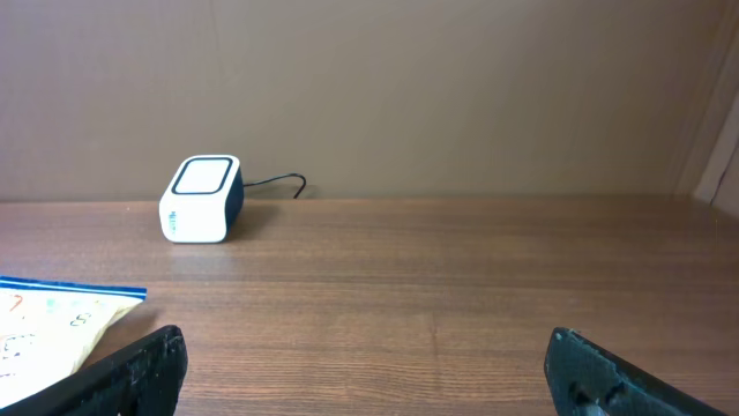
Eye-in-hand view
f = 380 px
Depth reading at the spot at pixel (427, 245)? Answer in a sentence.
The camera is 19.3 in from the spot at pixel (427, 245).
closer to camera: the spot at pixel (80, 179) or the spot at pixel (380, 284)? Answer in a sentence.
It's the spot at pixel (380, 284).
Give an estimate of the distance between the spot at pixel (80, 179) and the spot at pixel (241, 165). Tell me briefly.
Roughly 11.4 in.
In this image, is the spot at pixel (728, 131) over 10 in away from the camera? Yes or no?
yes
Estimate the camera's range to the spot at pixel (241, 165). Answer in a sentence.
The camera is 24.6 in from the spot at pixel (241, 165).
